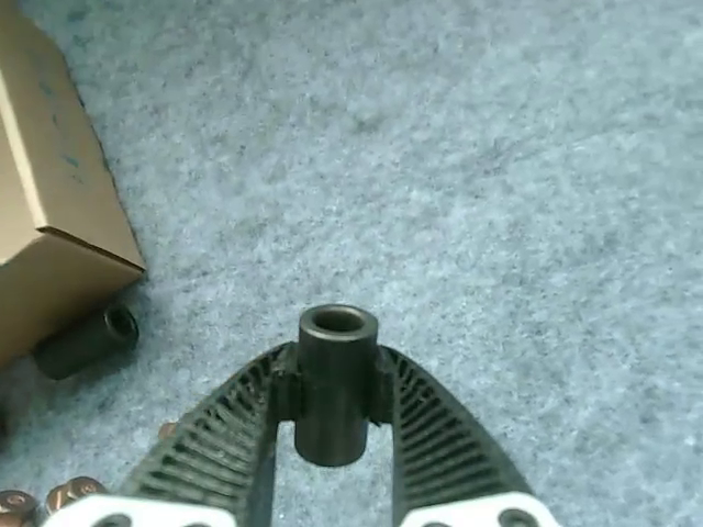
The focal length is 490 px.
Checking: how far is the surface at (309,294) from my camera right now? Answer in a sentence.
Answer: The distance between the lens and the surface at (309,294) is 18.4 centimeters.
Given the surface at (594,322) and the surface at (500,482), return the one farther from the camera. Answer in a sentence.
Answer: Measured from the camera, the farther of the surface at (594,322) and the surface at (500,482) is the surface at (594,322).
Report the depth value at the surface at (380,270). Answer in a sentence.
Answer: The surface at (380,270) has a depth from the camera of 18.0 centimeters.
Depth-wise, the surface at (609,425) or the surface at (321,170): which comes first? Answer in a sentence.
Answer: In this photo, of the surface at (609,425) and the surface at (321,170), the one closer to the camera is the surface at (609,425).
what depth is the surface at (324,265) at
Answer in a sentence.
Answer: The surface at (324,265) lies at roughly 18.6 centimeters from the camera.
Checking: how far is the surface at (500,482) from the surface at (380,270)? Answer in a sentence.
Answer: The estimated distance from the surface at (380,270) to the surface at (500,482) is 10.5 centimeters.
